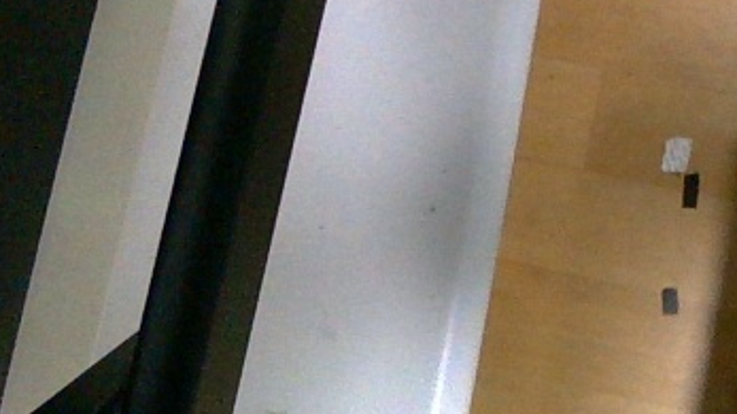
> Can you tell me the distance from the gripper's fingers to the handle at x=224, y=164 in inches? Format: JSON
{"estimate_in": 1.7}
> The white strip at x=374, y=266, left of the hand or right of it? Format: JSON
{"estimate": "left"}
